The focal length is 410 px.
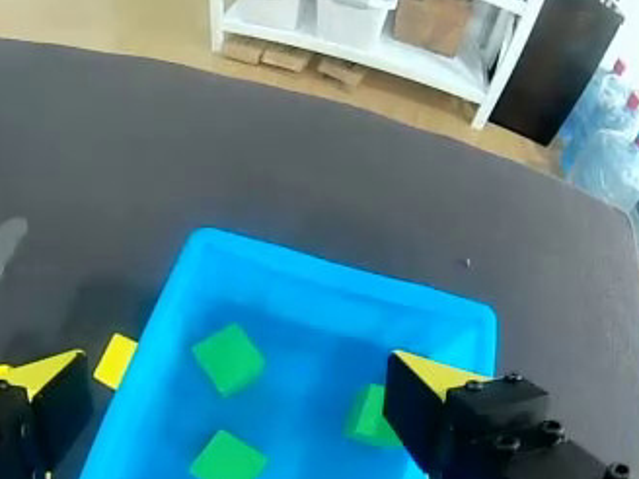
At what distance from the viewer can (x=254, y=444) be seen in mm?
214

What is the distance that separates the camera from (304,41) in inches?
54.75

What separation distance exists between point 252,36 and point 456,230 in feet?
4.880

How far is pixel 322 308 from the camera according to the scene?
0.231 meters

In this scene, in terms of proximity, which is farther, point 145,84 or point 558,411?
point 145,84

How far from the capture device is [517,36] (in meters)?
1.138

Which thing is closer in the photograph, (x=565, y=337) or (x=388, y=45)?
(x=565, y=337)

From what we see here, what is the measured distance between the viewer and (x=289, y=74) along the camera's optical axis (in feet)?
4.825

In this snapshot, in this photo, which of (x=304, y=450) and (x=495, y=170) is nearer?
(x=304, y=450)

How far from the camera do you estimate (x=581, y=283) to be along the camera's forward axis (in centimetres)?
31.4

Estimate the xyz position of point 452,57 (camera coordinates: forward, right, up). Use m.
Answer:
(1.437, 0.542, 0.690)

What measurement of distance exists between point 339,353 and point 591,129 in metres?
1.436

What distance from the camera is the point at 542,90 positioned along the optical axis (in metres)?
1.310

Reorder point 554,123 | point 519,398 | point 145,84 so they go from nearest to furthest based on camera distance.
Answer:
point 519,398 < point 145,84 < point 554,123

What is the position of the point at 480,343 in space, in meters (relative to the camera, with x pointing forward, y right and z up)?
(0.201, 0.086, -0.055)

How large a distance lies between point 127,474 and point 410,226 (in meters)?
0.258

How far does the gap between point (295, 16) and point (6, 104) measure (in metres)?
1.227

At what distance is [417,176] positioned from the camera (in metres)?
0.345

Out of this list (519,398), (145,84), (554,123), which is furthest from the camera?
(554,123)

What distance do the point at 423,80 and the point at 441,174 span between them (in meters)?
1.186

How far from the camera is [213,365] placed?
0.209 m

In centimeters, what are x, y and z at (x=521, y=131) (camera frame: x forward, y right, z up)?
(148.5, 82.9, 41.5)

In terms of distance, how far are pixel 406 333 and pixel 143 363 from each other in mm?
146
